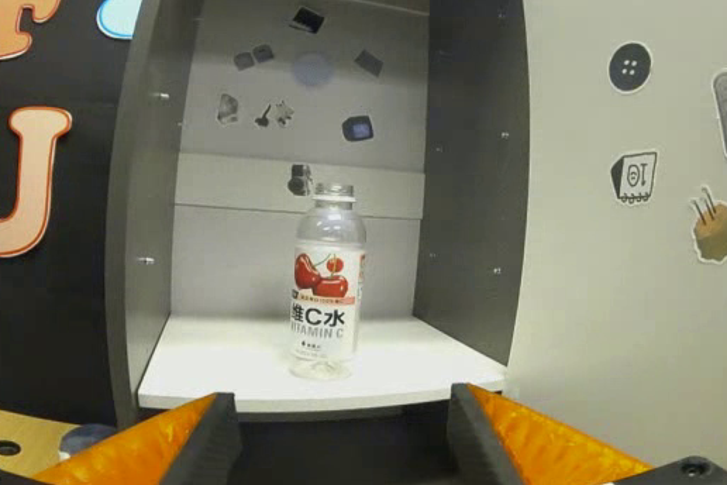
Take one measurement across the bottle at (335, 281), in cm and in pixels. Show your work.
Real size ≈ 6.2 cm
Edges: (293, 279), (362, 283)
Size in pixels = √((362 - 293)² + (283 - 279)²) = 69 px
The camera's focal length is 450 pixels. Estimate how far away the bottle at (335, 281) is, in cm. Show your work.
Depth = focal length · real size / size in pixels = 450 · 6.2 / 69 = 40.4 cm
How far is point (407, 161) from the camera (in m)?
0.70
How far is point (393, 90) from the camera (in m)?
0.69
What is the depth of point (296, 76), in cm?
66.0
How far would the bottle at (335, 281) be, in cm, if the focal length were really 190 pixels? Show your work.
Depth = focal length · real size / size in pixels = 190 · 6.2 / 69 = 17.1 cm
